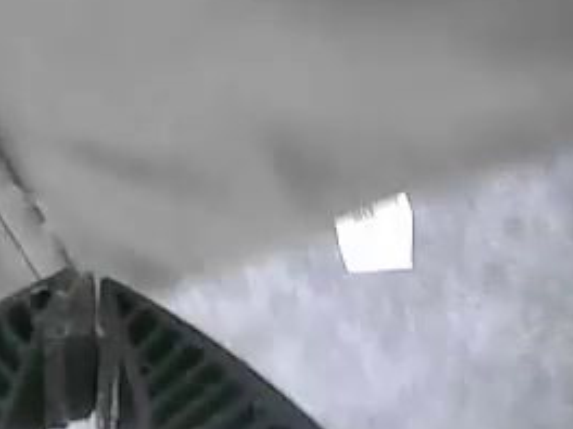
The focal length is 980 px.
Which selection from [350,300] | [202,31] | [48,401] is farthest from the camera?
[350,300]

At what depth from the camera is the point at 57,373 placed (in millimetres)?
120

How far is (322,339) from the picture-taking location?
24.7 cm

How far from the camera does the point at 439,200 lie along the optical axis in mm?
233

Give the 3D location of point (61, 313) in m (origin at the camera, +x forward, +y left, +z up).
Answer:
(0.123, 0.028, -0.013)

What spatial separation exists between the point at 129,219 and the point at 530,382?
0.108m

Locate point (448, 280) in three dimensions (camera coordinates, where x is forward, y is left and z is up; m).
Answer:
(0.243, -0.038, -0.015)

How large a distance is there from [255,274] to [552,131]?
0.245 ft

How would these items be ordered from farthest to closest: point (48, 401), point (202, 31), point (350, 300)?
point (350, 300) > point (202, 31) > point (48, 401)

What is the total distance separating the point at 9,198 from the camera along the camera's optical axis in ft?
0.728

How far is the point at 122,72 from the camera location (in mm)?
211

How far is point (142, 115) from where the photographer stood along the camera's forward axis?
216 mm

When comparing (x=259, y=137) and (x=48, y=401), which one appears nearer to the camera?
(x=48, y=401)

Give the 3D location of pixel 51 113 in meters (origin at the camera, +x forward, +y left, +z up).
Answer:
(0.214, 0.052, 0.022)

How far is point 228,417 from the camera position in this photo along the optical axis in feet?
0.347

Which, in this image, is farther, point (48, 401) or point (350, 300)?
point (350, 300)

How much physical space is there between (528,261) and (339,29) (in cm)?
7.4

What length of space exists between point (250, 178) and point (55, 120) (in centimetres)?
4.7

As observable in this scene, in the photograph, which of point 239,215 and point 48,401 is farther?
point 239,215

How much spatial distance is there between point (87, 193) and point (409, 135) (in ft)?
0.244

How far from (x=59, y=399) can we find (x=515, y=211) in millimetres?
142

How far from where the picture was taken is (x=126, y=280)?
0.235 m

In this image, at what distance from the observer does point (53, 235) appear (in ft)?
0.746
